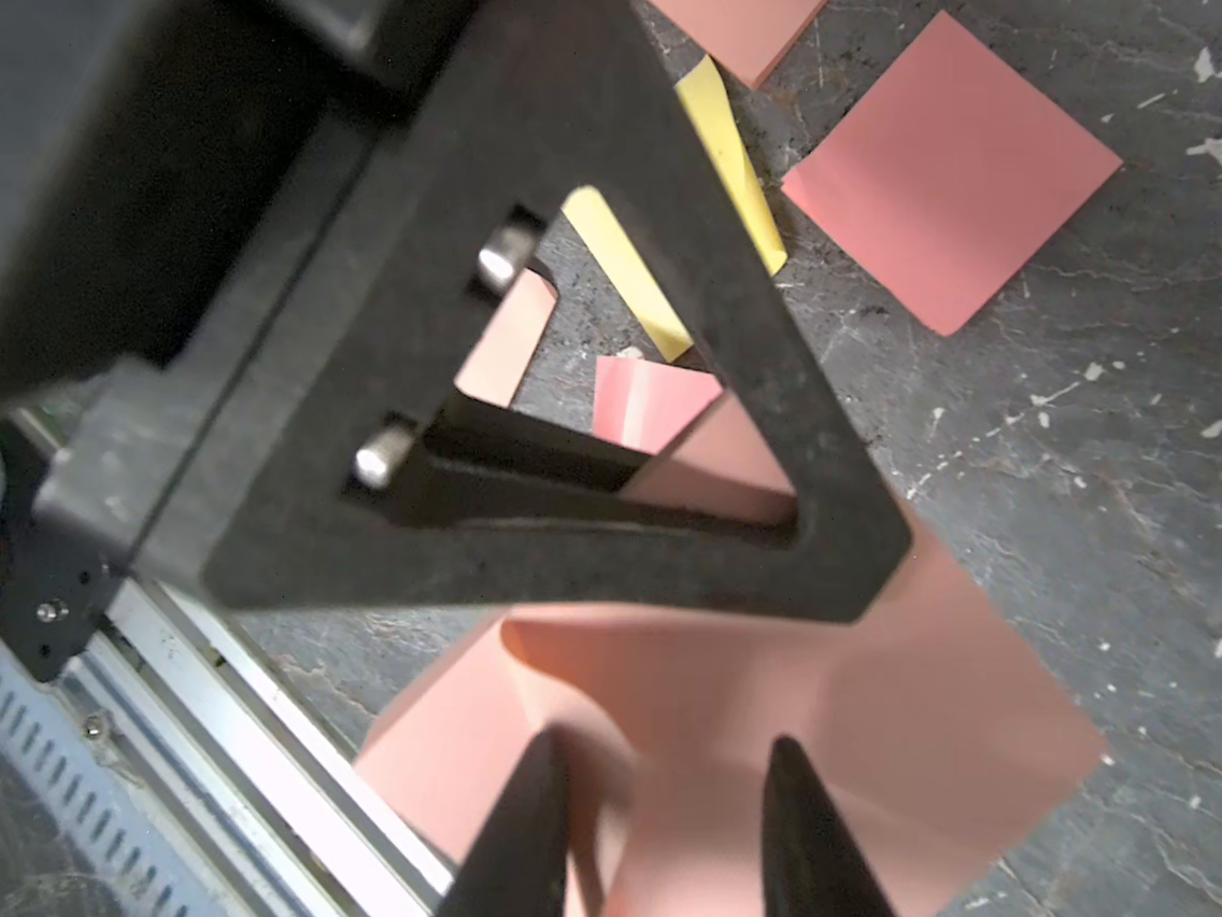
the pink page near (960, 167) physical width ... 0.075 m
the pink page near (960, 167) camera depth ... 0.241 m
